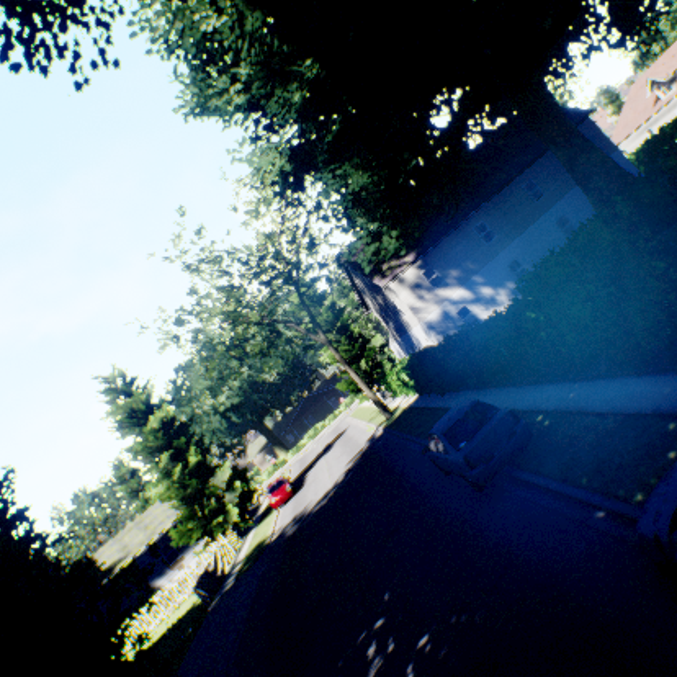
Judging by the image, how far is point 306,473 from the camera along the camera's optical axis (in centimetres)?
4618

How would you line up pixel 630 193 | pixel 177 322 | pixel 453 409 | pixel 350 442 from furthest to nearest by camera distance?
pixel 350 442
pixel 177 322
pixel 630 193
pixel 453 409

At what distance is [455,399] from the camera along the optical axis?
2375cm

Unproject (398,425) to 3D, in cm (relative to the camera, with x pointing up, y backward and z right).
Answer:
(-484, -2976, 348)

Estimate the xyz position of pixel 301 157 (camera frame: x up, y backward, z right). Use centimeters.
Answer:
(1083, -3071, -210)

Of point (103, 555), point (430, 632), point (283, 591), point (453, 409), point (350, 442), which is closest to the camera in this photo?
point (430, 632)

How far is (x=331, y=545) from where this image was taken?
19.3 m

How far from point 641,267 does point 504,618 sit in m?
6.67

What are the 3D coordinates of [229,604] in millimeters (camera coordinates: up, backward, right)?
(-11336, -23907, -4551)

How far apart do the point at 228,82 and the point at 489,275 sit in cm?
2015

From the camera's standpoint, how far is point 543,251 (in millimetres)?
35266

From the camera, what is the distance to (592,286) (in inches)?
434

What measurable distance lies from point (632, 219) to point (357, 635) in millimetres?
18964

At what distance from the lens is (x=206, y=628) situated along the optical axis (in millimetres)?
23515

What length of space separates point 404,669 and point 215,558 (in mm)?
26273

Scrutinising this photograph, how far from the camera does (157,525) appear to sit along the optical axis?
4410 cm

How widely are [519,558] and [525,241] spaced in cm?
3008

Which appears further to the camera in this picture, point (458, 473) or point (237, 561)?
point (237, 561)

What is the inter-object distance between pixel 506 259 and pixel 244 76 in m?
20.3

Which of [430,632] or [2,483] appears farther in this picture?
[2,483]

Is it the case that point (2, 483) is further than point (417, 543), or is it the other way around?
point (417, 543)

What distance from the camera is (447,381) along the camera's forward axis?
83.8ft

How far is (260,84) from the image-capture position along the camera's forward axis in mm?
23188
